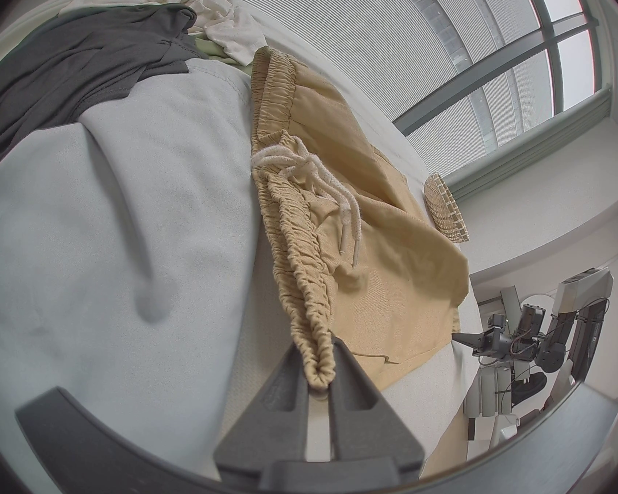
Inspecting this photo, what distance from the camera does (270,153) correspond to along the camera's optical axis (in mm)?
124

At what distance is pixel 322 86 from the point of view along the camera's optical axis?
148 millimetres

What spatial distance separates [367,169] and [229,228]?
0.153m

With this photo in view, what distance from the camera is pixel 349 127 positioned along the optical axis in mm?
160

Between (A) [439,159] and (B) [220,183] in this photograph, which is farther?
(A) [439,159]

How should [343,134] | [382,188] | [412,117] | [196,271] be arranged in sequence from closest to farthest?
1. [196,271]
2. [343,134]
3. [382,188]
4. [412,117]

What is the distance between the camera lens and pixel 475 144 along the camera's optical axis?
1110 mm

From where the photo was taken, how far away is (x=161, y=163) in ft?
0.249

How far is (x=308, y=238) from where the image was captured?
106mm

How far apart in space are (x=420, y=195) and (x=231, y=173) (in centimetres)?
61.9

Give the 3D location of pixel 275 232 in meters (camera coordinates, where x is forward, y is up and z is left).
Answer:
(0.103, 0.008, 0.019)

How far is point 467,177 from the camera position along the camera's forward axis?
4.331 ft

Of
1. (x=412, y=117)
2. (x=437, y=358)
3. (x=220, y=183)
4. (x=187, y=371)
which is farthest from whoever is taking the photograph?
(x=412, y=117)

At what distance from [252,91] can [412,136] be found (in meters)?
1.479

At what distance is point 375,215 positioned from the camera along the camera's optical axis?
200 mm

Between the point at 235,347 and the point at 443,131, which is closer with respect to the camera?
the point at 235,347

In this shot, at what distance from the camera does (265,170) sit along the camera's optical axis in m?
0.123

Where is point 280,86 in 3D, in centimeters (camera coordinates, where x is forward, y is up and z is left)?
(13.6, 14.5, 2.7)

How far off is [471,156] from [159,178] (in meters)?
2.058

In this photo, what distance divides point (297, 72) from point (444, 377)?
0.485 metres

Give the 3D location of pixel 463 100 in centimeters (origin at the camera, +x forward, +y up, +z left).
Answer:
(83.1, 100.1, -105.9)

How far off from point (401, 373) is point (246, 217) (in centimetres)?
22.1

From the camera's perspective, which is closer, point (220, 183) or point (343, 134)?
point (220, 183)
